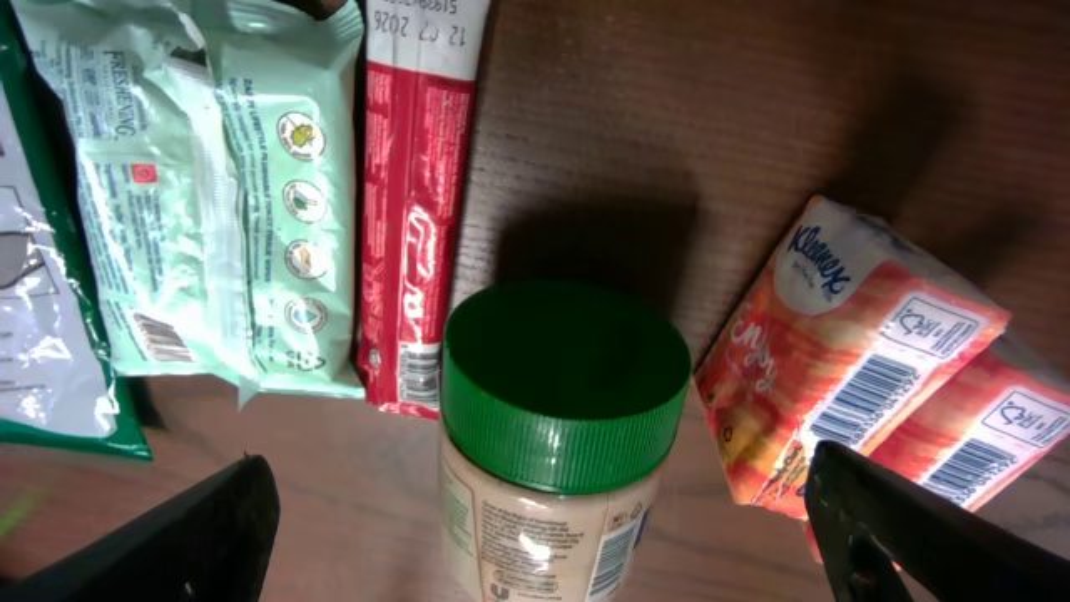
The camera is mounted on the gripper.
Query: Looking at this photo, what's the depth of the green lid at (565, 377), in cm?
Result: 13.0 cm.
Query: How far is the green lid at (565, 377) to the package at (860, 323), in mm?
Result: 67 mm.
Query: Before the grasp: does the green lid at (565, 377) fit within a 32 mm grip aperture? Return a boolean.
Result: False
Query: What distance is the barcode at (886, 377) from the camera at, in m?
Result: 0.122 m.
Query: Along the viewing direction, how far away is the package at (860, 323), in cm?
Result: 12.1 cm.
